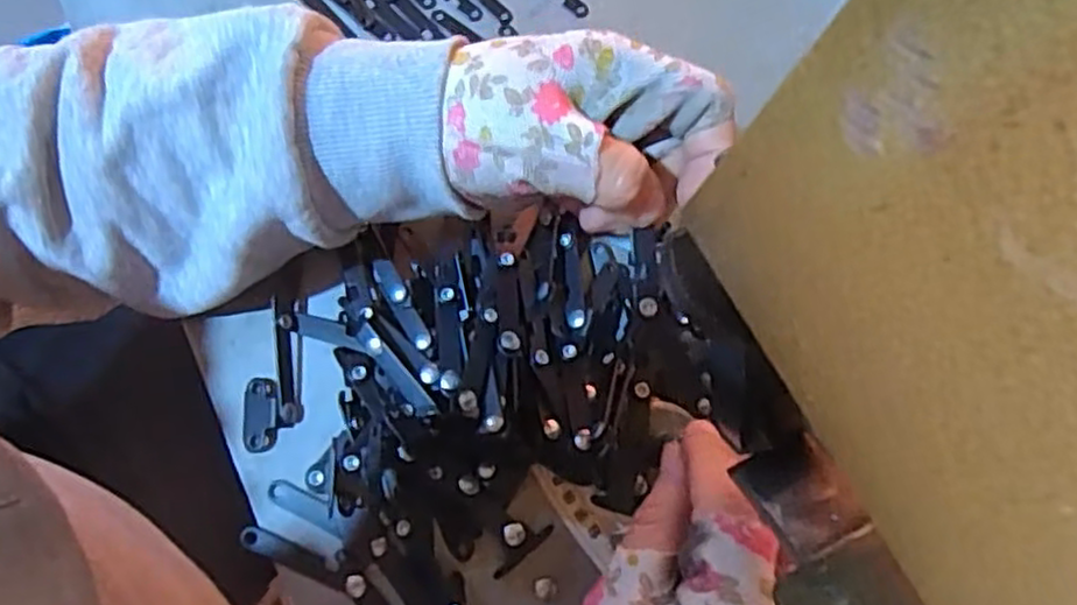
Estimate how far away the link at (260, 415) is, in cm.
33.1
